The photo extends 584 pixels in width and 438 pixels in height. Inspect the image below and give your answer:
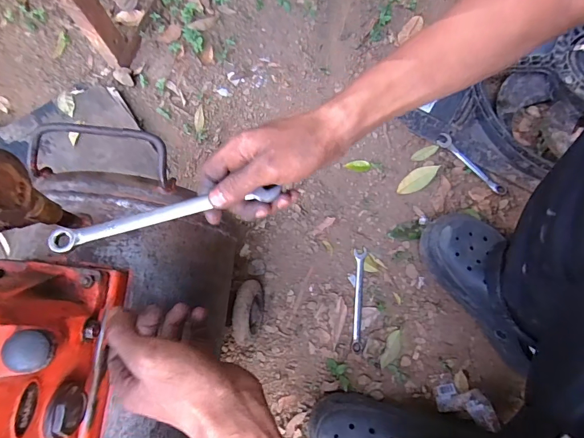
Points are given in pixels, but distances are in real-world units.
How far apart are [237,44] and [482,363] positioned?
2.267 feet

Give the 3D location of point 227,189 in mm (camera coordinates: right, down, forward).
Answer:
(-52, -24, 311)

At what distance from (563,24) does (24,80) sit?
836 millimetres

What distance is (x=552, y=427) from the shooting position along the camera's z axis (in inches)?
13.44

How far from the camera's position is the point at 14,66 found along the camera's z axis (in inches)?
28.68

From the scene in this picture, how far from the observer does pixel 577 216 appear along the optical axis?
36.6 cm

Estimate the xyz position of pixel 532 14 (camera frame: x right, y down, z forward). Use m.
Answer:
(0.192, -0.163, 0.308)

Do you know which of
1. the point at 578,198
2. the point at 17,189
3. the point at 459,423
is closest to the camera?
the point at 17,189

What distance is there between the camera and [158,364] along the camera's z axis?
0.809ft

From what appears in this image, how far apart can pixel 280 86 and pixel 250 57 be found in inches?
3.25

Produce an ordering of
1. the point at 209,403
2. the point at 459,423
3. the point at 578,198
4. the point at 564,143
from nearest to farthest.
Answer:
the point at 209,403 < the point at 578,198 < the point at 459,423 < the point at 564,143

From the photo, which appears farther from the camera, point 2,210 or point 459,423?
point 459,423

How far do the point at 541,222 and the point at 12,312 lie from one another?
491 mm

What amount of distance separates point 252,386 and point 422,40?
0.30 m

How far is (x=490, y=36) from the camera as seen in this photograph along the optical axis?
1.035 ft

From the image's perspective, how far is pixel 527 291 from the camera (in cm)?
48.8

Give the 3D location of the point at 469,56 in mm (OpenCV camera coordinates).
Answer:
(148, -135, 322)

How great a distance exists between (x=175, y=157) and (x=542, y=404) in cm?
62.4

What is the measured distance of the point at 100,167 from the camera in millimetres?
676

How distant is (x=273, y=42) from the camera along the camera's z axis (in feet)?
2.40

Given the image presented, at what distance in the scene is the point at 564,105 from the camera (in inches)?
25.11

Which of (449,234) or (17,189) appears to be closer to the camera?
(17,189)

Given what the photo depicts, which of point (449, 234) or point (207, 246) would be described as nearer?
point (207, 246)
